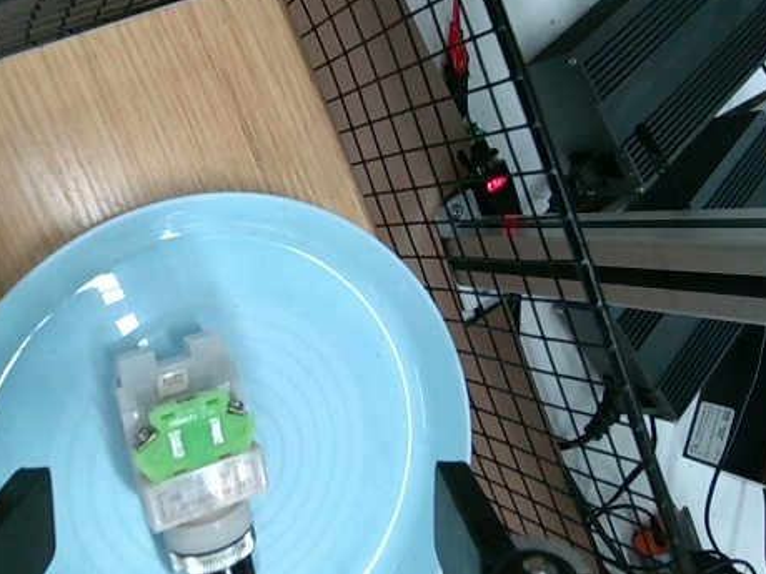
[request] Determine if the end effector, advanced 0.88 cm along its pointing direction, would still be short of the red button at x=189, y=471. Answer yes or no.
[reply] Yes
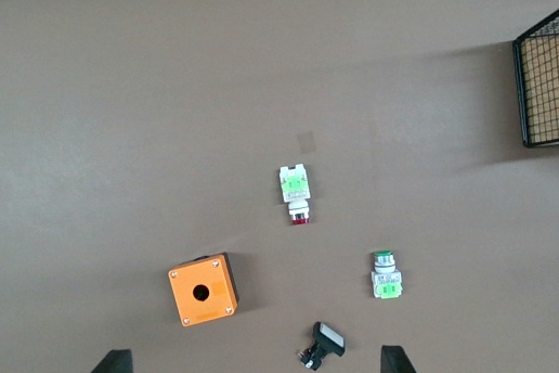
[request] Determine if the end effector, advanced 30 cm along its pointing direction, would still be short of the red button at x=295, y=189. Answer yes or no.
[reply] Yes
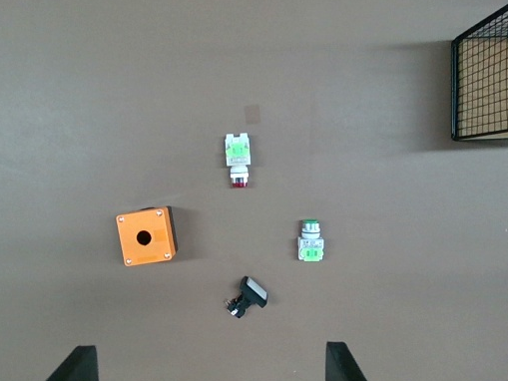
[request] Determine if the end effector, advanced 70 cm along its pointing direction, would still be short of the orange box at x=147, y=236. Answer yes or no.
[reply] No
